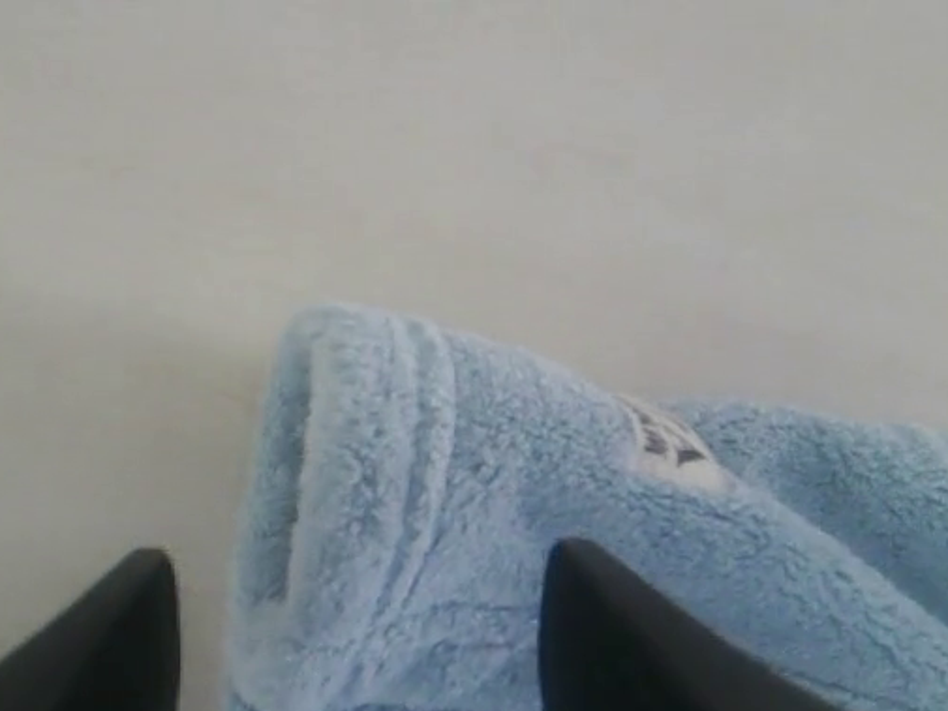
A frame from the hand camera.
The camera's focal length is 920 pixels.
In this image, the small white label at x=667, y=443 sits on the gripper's right.
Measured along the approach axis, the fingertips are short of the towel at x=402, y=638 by 0.8 inches.
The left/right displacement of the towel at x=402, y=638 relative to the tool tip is 0.2 inches to the right.
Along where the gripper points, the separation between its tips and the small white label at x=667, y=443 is 1.4 inches.
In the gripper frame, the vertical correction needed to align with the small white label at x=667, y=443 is 0.6 inches up.
